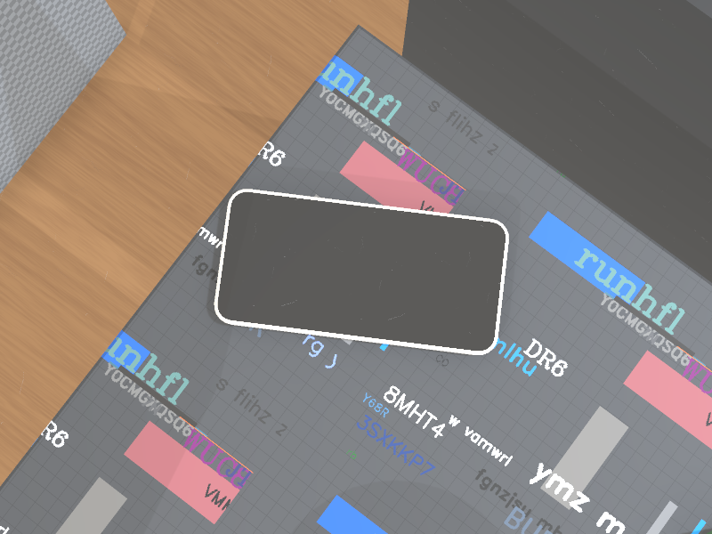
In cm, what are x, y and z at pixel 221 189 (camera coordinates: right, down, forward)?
(-15.7, -9.0, 144.7)

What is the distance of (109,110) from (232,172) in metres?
0.162

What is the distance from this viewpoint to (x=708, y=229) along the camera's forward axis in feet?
2.872

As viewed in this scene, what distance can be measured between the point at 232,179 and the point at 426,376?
79.3cm

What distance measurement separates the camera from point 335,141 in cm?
70.8

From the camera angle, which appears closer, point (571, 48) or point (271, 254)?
point (271, 254)

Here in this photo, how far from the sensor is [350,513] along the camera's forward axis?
685mm

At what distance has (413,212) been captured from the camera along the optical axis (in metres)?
0.695

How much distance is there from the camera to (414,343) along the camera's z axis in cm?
68.7

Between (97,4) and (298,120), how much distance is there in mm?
696

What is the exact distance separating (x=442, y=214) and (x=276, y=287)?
3.99 inches

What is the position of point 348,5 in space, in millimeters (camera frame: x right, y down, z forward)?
(-9, -309, 1471)

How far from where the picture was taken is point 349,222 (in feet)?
2.279

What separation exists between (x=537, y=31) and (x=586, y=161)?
190 millimetres

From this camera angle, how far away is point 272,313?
68.9 centimetres

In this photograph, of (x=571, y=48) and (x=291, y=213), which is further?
(x=571, y=48)

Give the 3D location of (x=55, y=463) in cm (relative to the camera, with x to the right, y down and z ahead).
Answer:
(-16.6, 10.8, 68.8)

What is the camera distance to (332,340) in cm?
69.5

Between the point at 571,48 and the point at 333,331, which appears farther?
the point at 571,48

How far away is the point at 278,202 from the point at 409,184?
0.247 ft

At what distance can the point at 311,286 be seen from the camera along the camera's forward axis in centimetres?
69.1
